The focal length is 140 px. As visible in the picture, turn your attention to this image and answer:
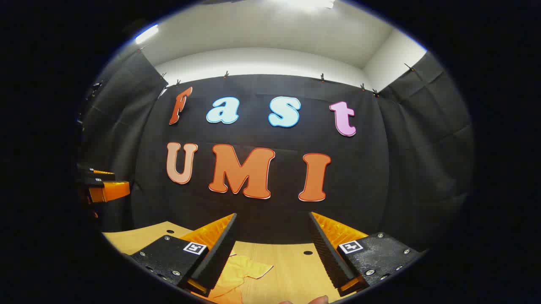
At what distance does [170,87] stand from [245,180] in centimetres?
105.4

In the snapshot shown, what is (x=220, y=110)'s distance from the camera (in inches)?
30.62

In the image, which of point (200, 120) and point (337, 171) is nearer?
point (337, 171)

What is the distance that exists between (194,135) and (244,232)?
72.4 cm

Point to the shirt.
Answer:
[243, 270]

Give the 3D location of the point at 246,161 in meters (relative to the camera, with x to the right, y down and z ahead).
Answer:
(-0.127, 0.034, 0.694)

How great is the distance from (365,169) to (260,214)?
2.275 feet

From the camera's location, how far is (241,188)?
67.6 centimetres

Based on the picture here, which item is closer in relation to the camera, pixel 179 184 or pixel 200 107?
pixel 179 184

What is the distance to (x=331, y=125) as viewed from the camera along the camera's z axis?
2.453 ft

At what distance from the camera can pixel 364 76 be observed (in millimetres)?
990

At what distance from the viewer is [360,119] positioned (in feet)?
2.497

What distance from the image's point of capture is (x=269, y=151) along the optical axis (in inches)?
27.71

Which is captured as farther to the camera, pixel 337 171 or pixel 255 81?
pixel 255 81

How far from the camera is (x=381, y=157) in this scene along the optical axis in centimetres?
70.6

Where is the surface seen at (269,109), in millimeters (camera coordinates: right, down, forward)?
(-13, -311, 769)

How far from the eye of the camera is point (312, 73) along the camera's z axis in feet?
3.151

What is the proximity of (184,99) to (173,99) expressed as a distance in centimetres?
12.0
